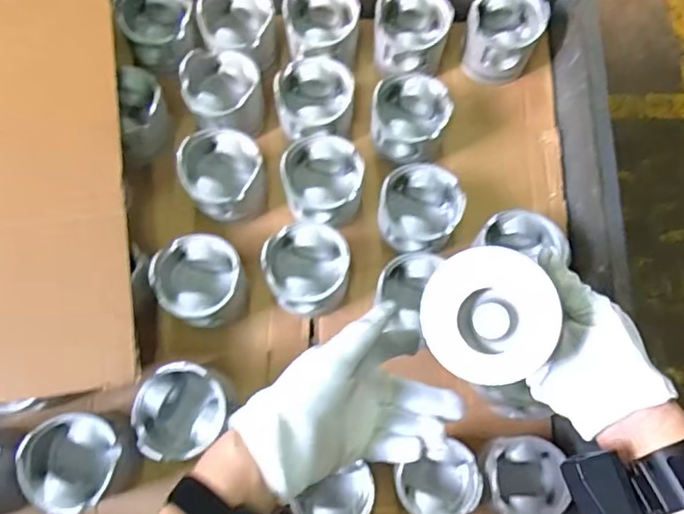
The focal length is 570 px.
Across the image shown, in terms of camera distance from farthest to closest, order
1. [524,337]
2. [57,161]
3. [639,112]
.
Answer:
[639,112]
[57,161]
[524,337]

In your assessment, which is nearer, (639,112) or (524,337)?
(524,337)

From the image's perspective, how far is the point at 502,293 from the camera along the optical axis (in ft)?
1.279

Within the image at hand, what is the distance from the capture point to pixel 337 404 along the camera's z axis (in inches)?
14.98

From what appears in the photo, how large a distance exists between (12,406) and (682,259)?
1.337 metres

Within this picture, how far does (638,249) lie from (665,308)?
137 mm

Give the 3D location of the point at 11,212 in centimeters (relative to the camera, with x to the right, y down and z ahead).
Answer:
(-35.1, -4.7, 61.0)

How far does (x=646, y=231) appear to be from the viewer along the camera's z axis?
4.201 feet

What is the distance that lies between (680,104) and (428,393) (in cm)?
131.3

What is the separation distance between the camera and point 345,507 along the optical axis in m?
0.675

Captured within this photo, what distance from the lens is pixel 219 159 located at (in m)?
0.697

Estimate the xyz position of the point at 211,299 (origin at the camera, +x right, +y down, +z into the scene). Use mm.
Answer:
(-142, 46, 625)

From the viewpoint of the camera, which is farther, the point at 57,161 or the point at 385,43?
the point at 385,43

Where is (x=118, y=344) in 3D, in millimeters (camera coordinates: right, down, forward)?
(-225, 88, 578)

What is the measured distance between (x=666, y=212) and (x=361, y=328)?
1.177 meters

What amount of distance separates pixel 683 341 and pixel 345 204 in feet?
3.156

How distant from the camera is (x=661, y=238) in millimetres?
1313

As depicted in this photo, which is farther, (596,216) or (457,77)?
(457,77)

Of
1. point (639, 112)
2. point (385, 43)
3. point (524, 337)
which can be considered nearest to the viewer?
point (524, 337)

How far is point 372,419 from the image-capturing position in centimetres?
42.2

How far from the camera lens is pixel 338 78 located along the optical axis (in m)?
0.699

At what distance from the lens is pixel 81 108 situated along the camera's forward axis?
2.087 feet

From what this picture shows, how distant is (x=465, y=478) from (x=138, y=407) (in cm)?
38.1
